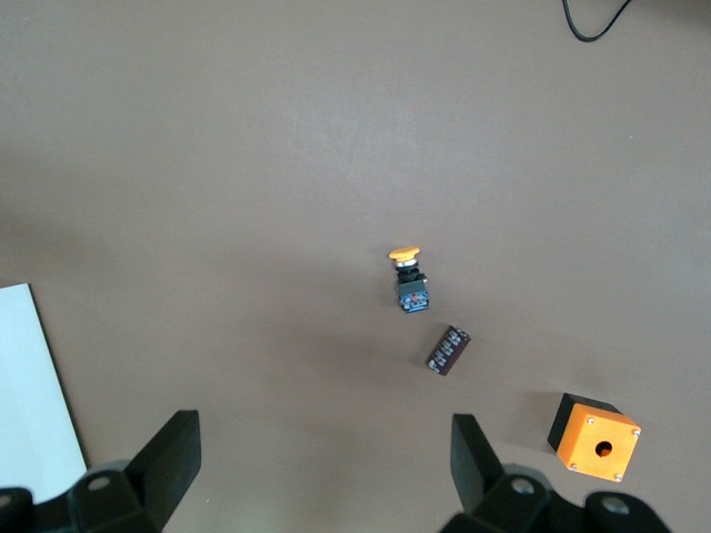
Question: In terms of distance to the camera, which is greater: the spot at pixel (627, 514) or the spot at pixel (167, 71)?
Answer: the spot at pixel (167, 71)

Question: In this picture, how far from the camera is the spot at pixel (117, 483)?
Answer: 4.2 inches

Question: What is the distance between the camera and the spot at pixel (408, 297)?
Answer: 21.5 inches

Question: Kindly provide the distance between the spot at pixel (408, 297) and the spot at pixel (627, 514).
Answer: 17.9 inches

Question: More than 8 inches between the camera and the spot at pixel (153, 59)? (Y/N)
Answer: Y

